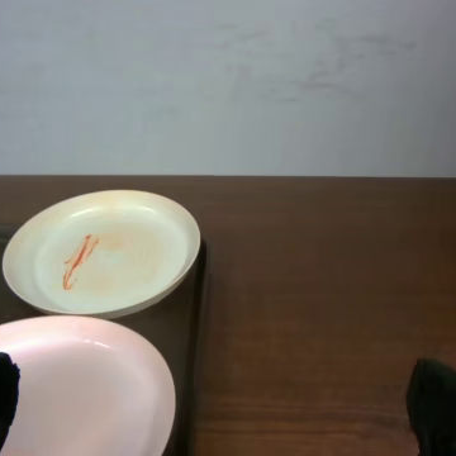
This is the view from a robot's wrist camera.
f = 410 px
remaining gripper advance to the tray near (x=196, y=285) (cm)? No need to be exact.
26
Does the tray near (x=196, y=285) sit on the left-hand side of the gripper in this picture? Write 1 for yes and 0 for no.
1
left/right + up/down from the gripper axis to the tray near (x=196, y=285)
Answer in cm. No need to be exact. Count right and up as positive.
(-1, -14)
